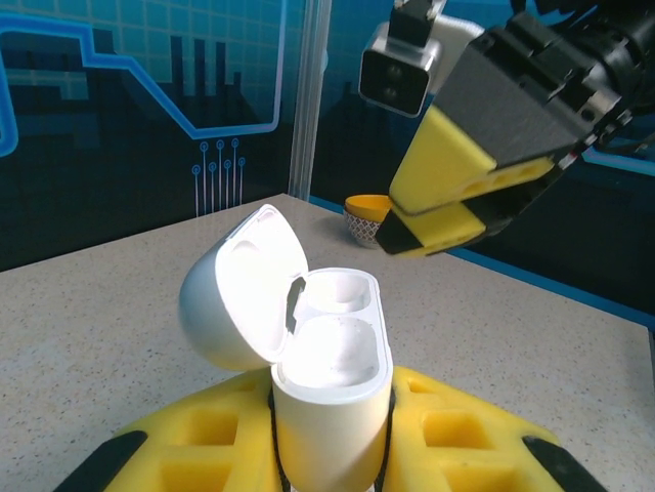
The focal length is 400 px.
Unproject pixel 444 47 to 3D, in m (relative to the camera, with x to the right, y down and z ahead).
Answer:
(0.064, -0.108, 0.217)

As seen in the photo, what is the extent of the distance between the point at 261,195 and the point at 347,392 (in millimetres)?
832

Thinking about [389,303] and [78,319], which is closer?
[78,319]

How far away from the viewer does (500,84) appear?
0.510ft

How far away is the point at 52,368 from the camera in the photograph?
14.55 inches

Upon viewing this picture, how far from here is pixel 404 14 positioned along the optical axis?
211 millimetres

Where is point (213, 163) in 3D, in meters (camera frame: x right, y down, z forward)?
(-0.210, -0.151, 0.733)

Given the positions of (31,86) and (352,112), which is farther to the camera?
(352,112)

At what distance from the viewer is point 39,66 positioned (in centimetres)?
46.9

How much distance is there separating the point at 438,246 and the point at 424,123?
9.1 centimetres

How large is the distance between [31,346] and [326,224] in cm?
50.3

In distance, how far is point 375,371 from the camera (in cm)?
6.8

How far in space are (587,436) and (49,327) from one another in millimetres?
553

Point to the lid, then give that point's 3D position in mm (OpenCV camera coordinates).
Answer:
[241,292], at (-14, 8, 64)

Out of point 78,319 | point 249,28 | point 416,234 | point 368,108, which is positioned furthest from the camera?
point 368,108

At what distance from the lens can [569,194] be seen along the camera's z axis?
2.119ft

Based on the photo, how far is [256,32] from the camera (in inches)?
28.12

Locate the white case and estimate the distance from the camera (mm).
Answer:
(330, 410), 60 mm

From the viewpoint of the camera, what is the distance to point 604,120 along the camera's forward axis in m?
0.190
